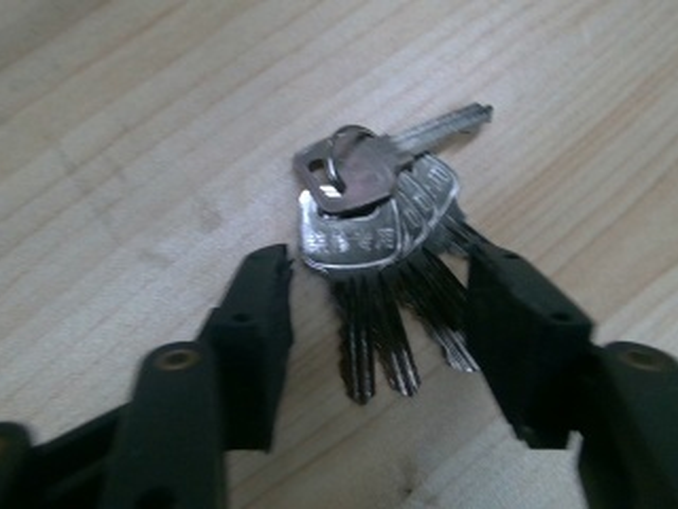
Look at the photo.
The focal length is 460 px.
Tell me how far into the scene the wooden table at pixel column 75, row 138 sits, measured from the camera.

It's 4.2 in away.

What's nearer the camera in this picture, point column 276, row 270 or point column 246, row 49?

The nearer one is point column 276, row 270.

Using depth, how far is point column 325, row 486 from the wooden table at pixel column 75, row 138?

4.0 in or so.

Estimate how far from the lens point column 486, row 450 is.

It's 4.3 in away.

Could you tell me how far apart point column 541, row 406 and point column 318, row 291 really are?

I'd say 1.9 in.

